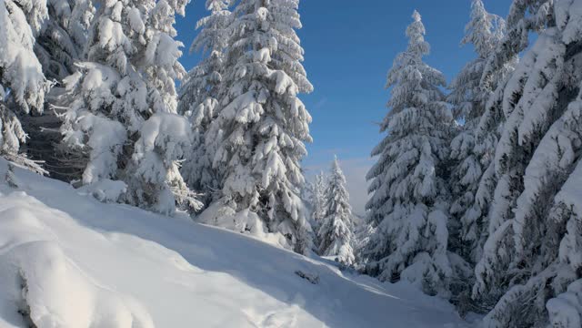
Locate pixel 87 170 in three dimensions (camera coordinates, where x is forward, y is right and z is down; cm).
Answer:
(1172, -605, 20)

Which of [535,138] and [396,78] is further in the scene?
[396,78]

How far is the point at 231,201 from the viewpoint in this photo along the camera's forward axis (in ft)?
49.4

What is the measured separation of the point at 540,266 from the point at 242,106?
10.6 m

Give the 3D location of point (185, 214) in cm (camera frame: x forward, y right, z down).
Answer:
(1327, -357, 170)

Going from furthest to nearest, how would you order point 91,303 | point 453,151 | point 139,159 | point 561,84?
point 453,151 > point 139,159 > point 561,84 > point 91,303

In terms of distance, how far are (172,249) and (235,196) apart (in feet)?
22.5

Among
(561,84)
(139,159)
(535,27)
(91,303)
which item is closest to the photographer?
(91,303)

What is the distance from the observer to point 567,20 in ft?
22.2

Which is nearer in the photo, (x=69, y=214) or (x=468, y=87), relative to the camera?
(x=69, y=214)

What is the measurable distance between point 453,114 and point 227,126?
32.0ft

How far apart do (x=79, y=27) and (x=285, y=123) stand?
9877 millimetres

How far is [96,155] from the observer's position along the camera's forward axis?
12.0 metres

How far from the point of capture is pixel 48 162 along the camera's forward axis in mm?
15492

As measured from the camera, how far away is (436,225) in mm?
14688

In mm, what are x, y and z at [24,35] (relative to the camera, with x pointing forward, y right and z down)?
(8305, -5627, -2713)

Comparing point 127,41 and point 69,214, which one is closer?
point 69,214

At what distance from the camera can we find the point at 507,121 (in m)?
7.61

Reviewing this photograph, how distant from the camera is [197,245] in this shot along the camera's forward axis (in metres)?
9.22

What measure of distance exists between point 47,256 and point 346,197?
32095 mm

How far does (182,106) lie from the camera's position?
22.4 m

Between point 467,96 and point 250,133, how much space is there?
9.54m

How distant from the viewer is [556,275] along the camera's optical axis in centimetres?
651
